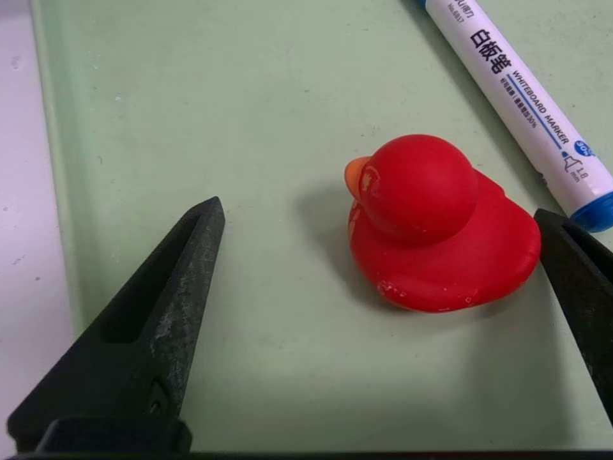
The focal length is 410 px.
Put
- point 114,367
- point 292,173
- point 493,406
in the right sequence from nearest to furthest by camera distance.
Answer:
point 114,367
point 493,406
point 292,173

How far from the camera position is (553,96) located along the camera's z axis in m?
0.147

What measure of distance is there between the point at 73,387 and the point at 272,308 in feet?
0.195

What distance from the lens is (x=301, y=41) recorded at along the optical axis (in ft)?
0.516

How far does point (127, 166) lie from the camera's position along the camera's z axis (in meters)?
0.139

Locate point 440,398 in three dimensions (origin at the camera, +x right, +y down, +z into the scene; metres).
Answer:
(0.037, 0.047, 0.111)

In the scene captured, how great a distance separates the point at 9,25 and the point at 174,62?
0.067 meters

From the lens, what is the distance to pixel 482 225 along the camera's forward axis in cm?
10.3

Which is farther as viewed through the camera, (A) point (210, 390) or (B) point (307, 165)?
(B) point (307, 165)

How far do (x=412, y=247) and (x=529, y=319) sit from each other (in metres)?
0.049

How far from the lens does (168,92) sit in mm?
149

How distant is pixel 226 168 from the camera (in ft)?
0.451

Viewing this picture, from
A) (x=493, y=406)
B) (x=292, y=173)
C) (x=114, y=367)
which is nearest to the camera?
(x=114, y=367)

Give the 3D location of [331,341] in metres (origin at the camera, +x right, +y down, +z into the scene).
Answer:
(0.007, 0.032, 0.117)

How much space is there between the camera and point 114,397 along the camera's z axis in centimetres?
6.6

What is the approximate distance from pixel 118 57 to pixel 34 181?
0.054 metres

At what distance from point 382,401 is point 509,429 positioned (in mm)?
36

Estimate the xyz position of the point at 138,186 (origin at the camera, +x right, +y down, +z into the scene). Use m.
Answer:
(-0.053, -0.014, 0.136)

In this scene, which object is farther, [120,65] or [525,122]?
[120,65]

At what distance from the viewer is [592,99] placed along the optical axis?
146 mm

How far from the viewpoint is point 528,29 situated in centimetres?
15.9

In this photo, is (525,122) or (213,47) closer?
(525,122)

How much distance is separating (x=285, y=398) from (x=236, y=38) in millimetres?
129
